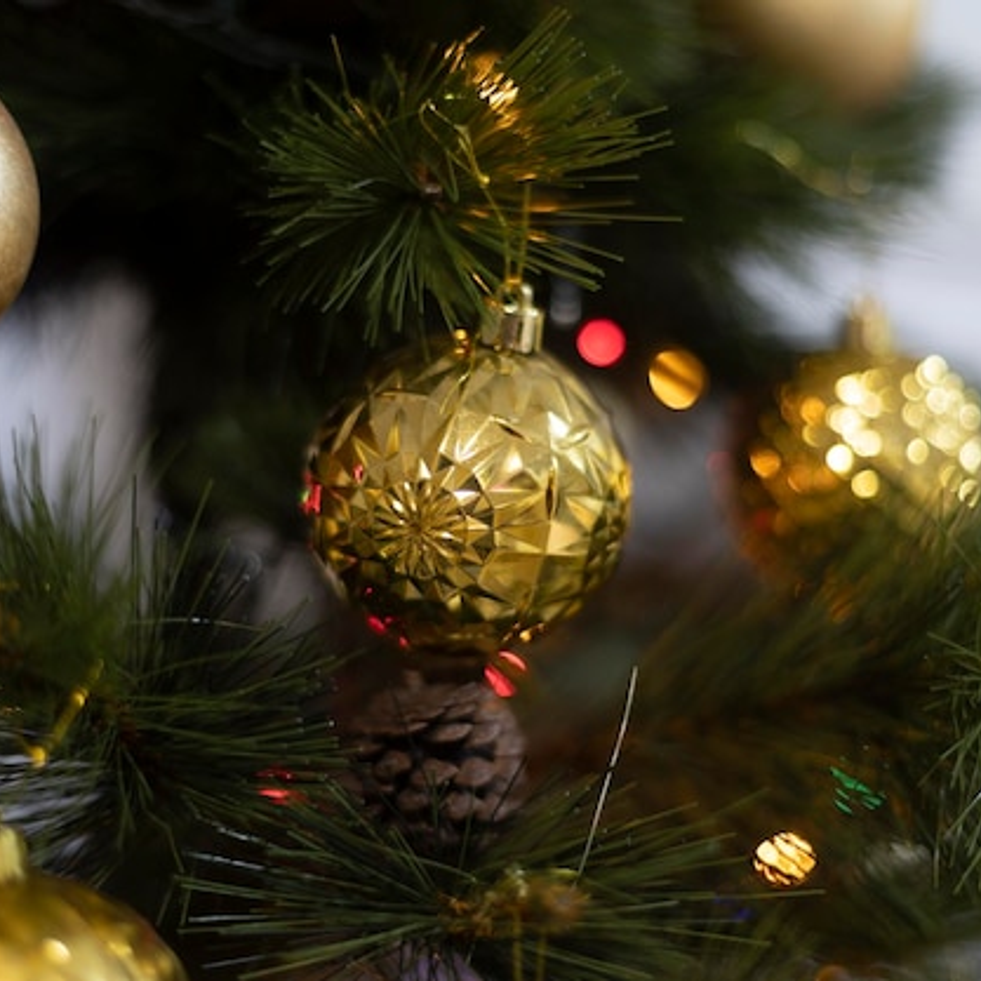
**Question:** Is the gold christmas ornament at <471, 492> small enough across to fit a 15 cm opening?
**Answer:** Yep

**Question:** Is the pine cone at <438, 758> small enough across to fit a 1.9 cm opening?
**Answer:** Nope

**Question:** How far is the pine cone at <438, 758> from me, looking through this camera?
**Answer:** ~47.8 cm

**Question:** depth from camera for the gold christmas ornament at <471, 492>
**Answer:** ~46.4 cm

